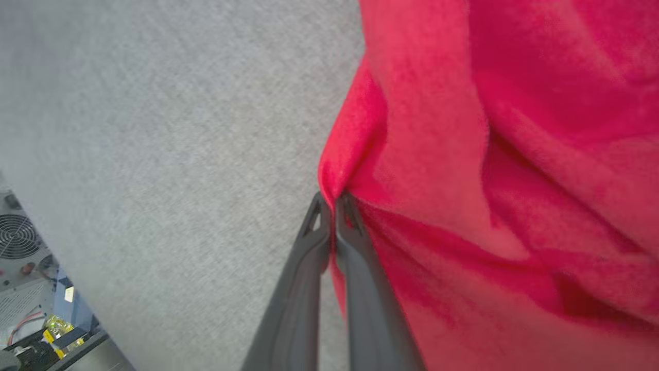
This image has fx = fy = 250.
Input: Depth check: which is nearer the camera, pixel (230,292) or pixel (517,110)?
Output: Pixel (517,110)
Input: Verify: pixel (276,129) has smaller depth from the camera than pixel (561,191). True or false?
Output: False
Input: Is it the case that pixel (242,13) is closer to the camera than pixel (535,272)? True or false?
Output: False
Input: From the camera, how far is pixel (479,284)?
Output: 3.6 inches
Input: I'm wondering how far pixel (535,272) is from pixel (242,13).
Output: 6.2 inches
